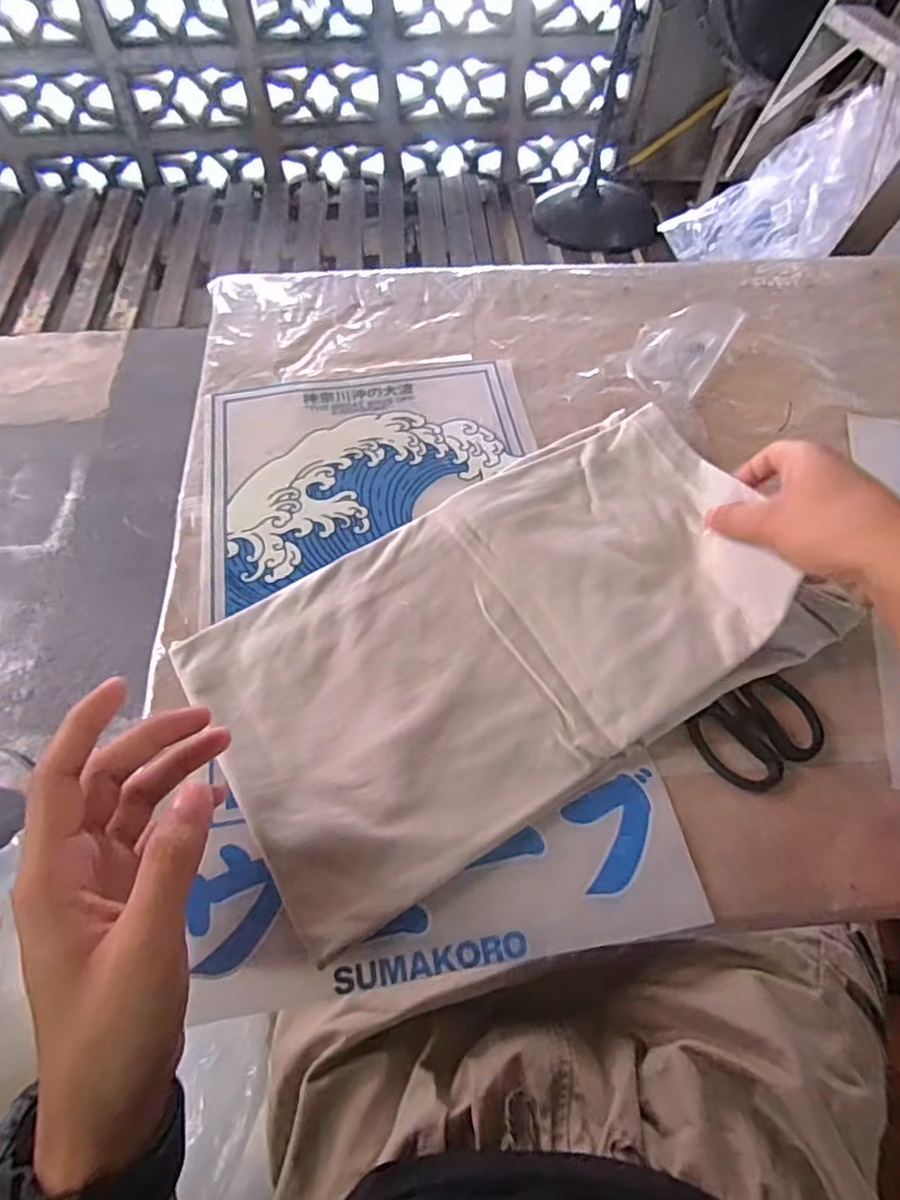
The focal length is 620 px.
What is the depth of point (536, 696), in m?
0.365
